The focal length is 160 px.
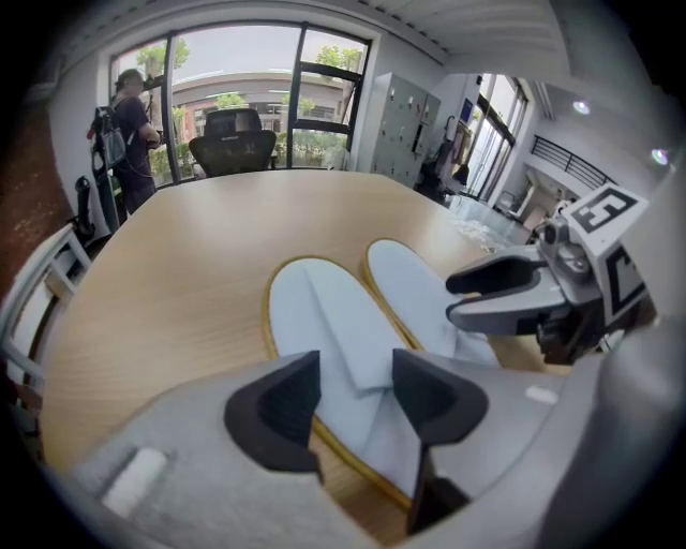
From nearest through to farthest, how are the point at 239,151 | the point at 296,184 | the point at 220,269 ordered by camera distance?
the point at 220,269, the point at 296,184, the point at 239,151

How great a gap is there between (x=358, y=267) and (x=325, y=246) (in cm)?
5.6

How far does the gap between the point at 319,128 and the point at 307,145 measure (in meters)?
0.308

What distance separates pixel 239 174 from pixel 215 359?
2.026 ft

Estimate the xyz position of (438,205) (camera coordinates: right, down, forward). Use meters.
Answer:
(0.312, -0.234, 0.499)

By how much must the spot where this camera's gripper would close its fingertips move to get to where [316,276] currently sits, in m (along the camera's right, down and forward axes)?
(-0.035, -0.050, 0.023)

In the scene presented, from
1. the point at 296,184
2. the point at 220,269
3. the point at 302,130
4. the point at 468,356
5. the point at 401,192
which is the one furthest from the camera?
the point at 302,130

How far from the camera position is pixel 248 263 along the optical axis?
0.539ft

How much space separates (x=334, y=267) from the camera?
140 millimetres

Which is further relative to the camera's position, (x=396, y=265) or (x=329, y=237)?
(x=329, y=237)

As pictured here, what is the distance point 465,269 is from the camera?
0.161m

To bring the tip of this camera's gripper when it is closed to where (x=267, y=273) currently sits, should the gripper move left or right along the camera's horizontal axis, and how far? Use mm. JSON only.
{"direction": "left", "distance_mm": 94}

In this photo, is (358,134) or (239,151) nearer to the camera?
(239,151)

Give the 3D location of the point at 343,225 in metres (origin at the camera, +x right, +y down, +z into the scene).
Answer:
(-0.010, -0.077, 0.259)

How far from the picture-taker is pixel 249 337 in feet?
0.357

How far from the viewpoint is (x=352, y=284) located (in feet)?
0.437

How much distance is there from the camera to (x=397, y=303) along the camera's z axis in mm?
133

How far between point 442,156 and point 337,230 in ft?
10.319

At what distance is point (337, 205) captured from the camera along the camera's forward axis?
12.66 inches

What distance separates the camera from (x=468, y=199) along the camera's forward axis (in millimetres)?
3895

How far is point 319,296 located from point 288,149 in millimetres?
2551

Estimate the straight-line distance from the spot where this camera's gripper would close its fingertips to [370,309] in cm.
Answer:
2.9

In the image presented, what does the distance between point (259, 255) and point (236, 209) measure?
0.163 metres

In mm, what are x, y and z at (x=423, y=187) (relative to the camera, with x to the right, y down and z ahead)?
(1427, -1639, 2731)

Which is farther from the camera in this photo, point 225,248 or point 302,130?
point 302,130

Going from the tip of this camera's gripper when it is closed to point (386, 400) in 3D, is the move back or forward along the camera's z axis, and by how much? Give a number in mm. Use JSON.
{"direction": "back", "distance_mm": 20}

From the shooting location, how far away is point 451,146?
2033 millimetres
